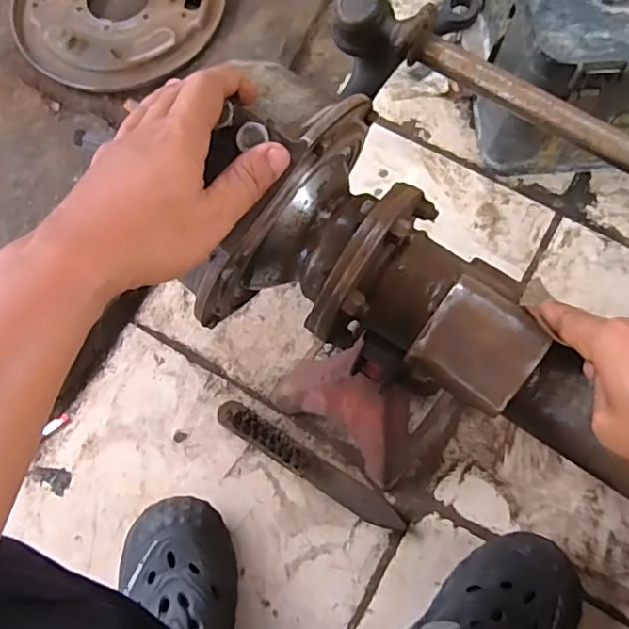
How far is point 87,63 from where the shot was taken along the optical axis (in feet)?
2.549

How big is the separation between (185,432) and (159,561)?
142 mm

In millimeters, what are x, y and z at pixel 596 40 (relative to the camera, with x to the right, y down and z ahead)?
(275, -268, 570)

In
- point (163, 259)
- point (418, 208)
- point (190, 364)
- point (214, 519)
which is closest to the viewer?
point (163, 259)

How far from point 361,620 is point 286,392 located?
0.248 metres

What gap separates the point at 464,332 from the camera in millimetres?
350

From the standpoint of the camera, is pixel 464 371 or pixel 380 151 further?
pixel 380 151

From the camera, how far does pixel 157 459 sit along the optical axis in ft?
2.176

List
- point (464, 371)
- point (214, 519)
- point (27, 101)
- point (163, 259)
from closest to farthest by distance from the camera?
1. point (163, 259)
2. point (464, 371)
3. point (214, 519)
4. point (27, 101)

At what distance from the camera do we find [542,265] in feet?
2.427

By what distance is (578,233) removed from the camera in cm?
75.3

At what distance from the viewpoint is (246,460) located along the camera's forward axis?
2.187ft

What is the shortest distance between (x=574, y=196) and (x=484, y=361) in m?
0.514

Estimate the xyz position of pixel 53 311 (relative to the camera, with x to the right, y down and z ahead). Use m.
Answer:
(-0.111, -0.001, 0.245)

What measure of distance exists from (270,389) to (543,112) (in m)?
0.426

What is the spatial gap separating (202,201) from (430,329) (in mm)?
157

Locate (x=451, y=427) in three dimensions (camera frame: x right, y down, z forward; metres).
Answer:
(0.157, 0.130, 0.682)

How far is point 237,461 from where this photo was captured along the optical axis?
66.5cm

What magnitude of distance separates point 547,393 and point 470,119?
1.750ft

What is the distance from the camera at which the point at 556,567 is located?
0.585 m

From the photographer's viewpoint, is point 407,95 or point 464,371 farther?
point 407,95

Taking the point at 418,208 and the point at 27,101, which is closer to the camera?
the point at 418,208

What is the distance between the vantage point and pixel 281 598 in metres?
0.622
